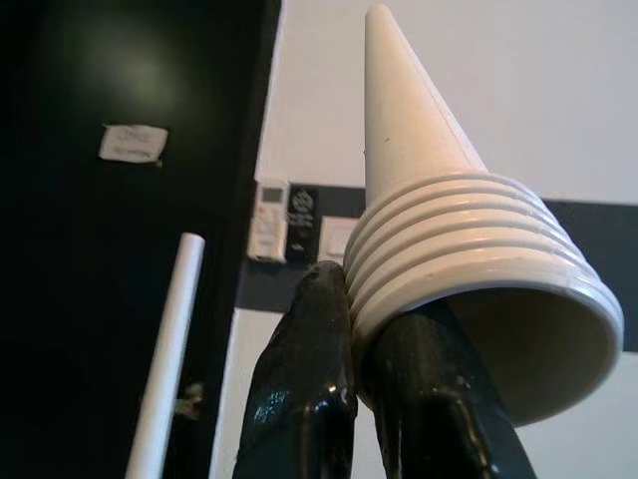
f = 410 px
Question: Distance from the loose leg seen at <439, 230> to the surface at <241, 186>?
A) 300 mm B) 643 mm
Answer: B)

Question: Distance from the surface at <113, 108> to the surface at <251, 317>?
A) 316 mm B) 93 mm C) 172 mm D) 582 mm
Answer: D)

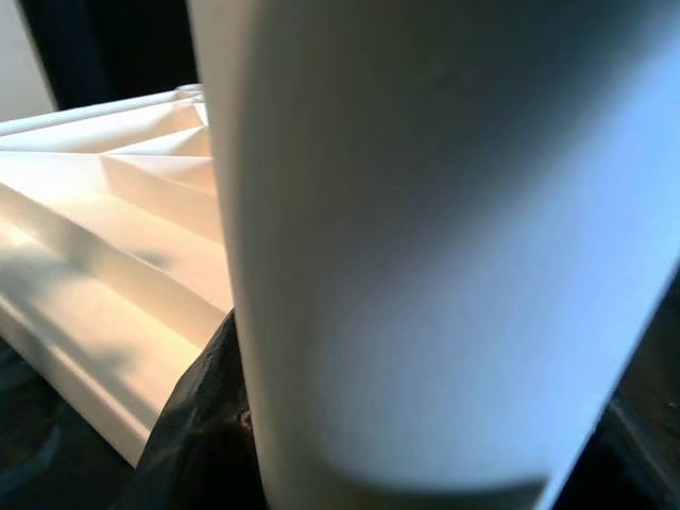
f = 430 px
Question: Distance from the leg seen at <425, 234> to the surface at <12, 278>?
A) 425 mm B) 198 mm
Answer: B)

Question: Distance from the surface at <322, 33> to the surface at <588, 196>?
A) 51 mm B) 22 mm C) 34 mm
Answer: C)

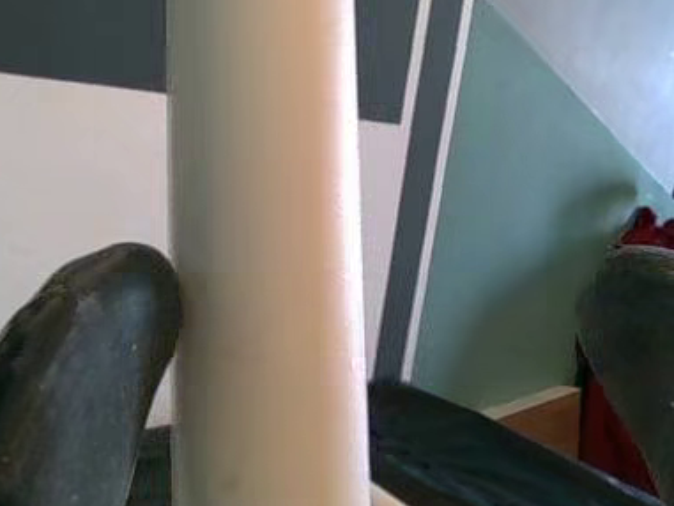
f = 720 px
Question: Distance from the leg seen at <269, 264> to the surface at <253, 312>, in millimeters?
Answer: 7 mm

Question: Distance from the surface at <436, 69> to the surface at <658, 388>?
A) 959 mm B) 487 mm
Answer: A)

